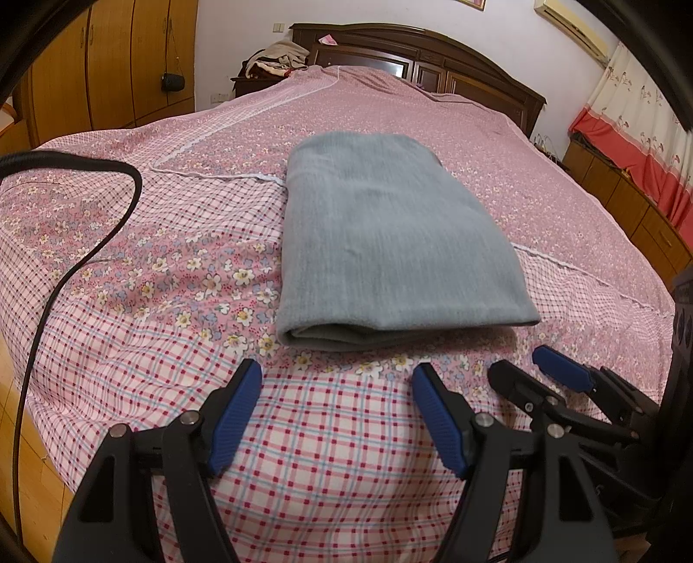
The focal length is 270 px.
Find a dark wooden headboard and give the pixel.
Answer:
[433,56]

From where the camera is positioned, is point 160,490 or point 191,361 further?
point 191,361

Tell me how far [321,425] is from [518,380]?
0.089 m

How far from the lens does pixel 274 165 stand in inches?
8.57

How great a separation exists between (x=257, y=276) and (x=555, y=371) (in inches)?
7.05

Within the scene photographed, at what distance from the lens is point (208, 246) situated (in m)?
0.139

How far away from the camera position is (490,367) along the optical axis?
0.373 ft

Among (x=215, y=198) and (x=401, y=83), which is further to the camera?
(x=401, y=83)

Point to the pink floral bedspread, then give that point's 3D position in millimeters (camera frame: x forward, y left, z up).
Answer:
(173,269), at (125, 89, 15)

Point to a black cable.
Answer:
[82, 260]

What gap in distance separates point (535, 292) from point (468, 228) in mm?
78

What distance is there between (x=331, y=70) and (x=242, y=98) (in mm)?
1117

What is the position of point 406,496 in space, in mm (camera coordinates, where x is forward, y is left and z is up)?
(79, -27, -78)

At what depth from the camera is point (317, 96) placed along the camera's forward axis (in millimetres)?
604

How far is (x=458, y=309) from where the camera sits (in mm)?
115

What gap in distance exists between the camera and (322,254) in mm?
117

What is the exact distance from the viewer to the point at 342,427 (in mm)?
92

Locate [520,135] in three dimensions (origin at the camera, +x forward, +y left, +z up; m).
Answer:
(1.155, -1.178, 1.027)

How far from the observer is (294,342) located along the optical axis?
0.107 meters

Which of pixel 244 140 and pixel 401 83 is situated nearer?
pixel 244 140
